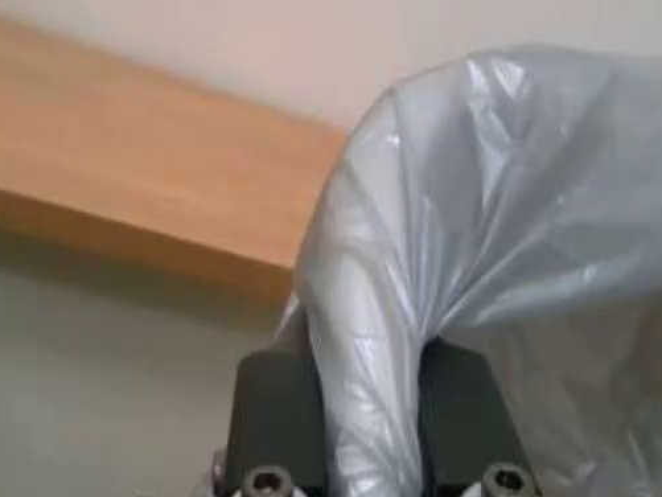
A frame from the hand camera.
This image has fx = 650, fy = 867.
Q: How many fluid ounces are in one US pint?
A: 16 US fluid ounces
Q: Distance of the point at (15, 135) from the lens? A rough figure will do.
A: 297 mm
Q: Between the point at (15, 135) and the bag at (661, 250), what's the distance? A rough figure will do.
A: 269 mm
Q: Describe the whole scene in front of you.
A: Crinkled, shiny grey plastic rises from between my two dark fingers and bends over to the right. A light brown wooden board slants across the left side, with plain pale surfaces above and below it.
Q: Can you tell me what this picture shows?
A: It shows my dark gripper fingers with shiny grey plastic between them, near a light brown wooden board.
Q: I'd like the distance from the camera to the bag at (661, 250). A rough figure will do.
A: 153 mm
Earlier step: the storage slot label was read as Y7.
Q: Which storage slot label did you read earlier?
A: Y7
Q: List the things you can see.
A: I can see shiny grey plastic, a light brown wooden board, a pale background and two dark gripper fingers.
